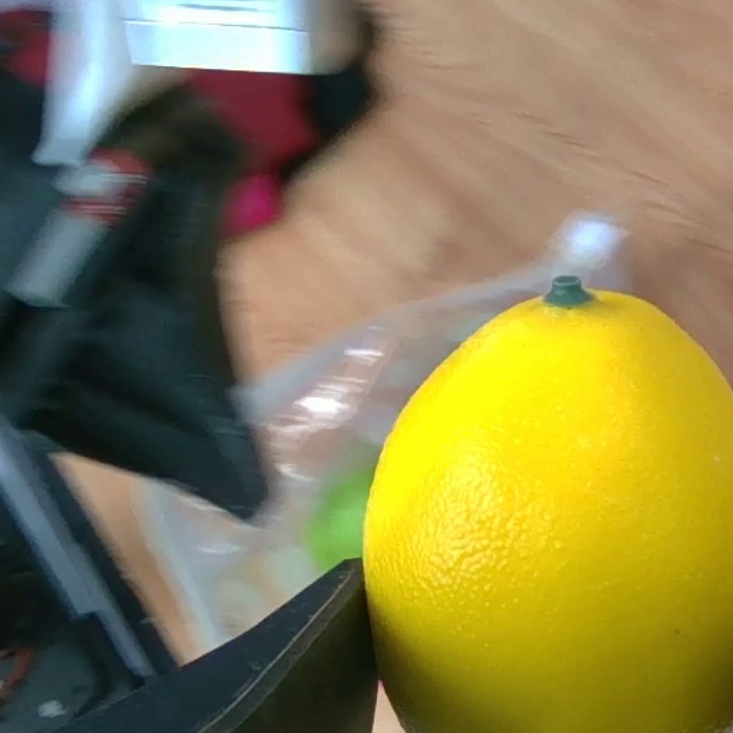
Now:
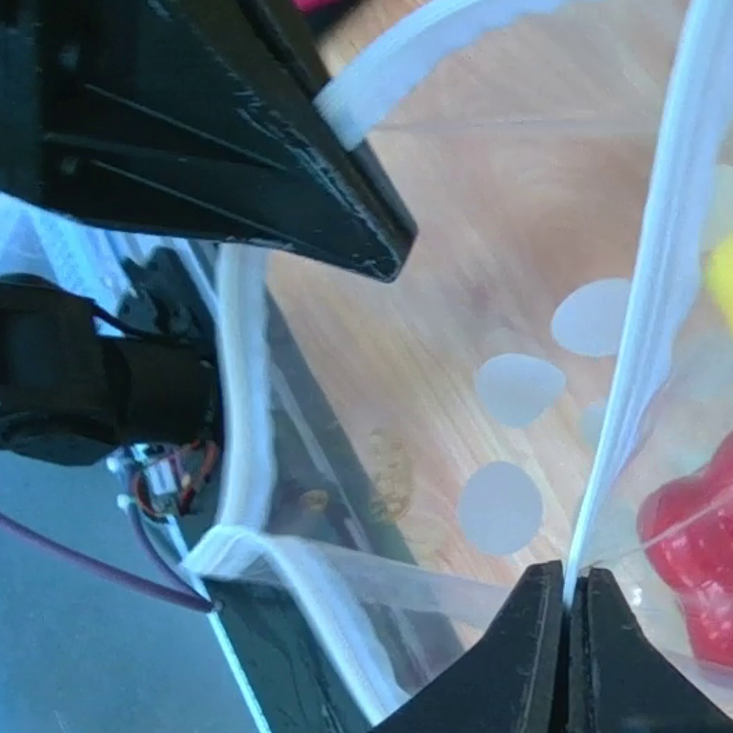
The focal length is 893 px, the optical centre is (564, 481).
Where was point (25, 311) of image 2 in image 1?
out of view
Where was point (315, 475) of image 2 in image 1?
[128, 669]
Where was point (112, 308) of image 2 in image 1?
out of view
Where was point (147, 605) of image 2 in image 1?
out of view
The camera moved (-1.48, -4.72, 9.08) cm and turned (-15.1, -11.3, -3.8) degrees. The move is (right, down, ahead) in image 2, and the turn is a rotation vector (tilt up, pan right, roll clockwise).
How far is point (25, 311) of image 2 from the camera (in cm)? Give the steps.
In image 1: out of view, so can't triangulate
Depth ≈ 44.0 cm
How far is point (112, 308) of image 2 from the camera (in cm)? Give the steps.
In image 1: out of view, so can't triangulate
Depth ≈ 61.6 cm
